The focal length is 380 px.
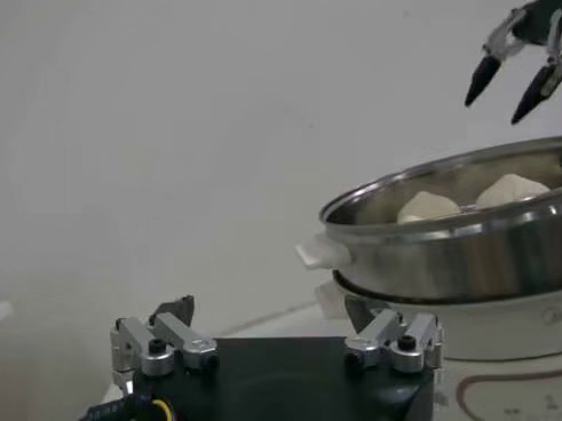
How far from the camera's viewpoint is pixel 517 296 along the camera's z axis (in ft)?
0.970

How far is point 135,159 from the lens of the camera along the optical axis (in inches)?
25.74

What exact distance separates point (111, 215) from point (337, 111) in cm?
45.3

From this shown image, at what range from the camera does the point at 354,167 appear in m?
0.721

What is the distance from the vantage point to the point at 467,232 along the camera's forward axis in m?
0.296

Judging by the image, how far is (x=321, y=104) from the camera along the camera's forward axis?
694 mm

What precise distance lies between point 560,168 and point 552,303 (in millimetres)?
236

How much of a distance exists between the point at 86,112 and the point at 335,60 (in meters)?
0.452

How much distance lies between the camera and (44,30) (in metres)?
0.598

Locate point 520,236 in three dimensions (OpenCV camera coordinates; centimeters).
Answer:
(17.4, 1.9, 28.7)

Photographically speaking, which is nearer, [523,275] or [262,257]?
[523,275]

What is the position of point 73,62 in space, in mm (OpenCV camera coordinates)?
(-354, -253, 613)

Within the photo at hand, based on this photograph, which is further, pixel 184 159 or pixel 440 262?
pixel 184 159

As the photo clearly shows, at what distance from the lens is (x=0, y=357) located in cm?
65.8

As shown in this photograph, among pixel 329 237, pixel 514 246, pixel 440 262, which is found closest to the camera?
pixel 514 246

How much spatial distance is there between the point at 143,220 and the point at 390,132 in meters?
0.487

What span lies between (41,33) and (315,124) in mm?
494

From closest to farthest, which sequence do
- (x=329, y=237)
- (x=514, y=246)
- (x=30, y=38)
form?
1. (x=514, y=246)
2. (x=329, y=237)
3. (x=30, y=38)

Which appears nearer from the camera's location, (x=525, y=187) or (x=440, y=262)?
(x=440, y=262)

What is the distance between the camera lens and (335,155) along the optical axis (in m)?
0.712

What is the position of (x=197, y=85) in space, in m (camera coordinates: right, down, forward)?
(-0.148, -0.220, 0.653)

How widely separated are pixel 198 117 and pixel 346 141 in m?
0.274

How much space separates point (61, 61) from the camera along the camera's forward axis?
610 mm
